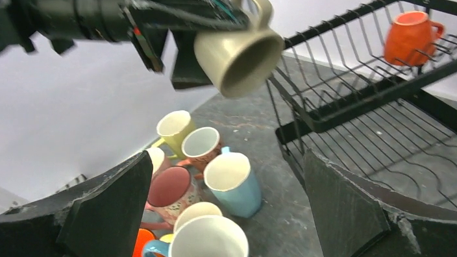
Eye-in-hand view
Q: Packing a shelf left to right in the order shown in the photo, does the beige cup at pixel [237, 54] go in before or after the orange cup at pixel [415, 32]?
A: before
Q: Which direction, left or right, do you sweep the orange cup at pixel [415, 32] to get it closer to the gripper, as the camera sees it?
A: left
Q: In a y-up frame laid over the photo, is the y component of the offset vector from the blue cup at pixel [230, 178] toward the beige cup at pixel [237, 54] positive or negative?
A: positive
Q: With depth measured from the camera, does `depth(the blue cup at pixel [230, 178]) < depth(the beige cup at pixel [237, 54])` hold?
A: no
